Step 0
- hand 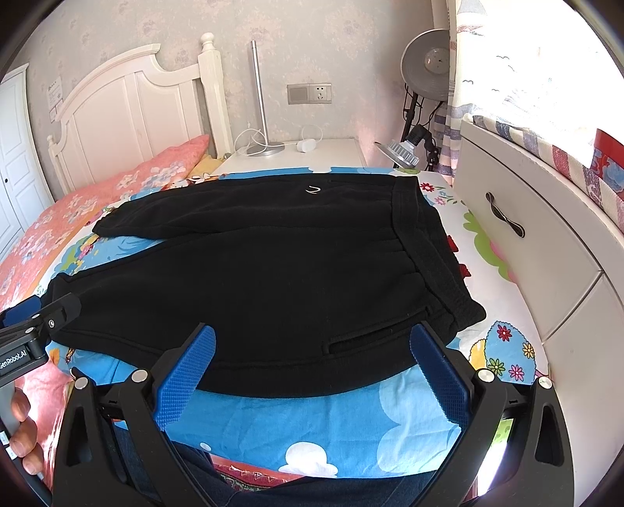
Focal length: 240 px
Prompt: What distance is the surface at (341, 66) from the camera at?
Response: 69.5 cm.

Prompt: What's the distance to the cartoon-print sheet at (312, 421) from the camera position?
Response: 18.3 cm.

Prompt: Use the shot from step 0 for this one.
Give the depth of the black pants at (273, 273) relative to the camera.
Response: 30.3 cm.

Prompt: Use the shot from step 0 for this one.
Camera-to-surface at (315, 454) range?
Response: 15.9 cm.

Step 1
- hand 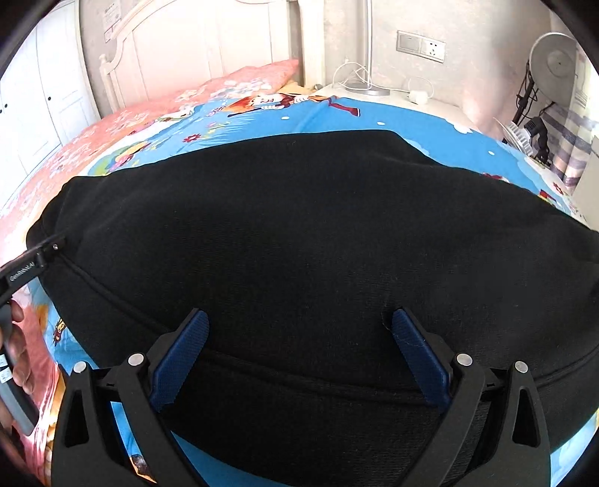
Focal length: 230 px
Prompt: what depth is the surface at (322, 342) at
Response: 10.3 cm.

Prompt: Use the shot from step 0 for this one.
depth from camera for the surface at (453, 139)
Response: 46.0 cm.

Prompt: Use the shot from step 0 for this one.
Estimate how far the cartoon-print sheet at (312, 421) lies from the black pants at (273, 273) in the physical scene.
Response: 18.3 cm.

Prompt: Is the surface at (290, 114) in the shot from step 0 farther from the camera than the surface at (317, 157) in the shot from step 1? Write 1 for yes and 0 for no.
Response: 1

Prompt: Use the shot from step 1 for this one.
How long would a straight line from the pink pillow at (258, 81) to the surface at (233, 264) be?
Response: 64.9 cm.

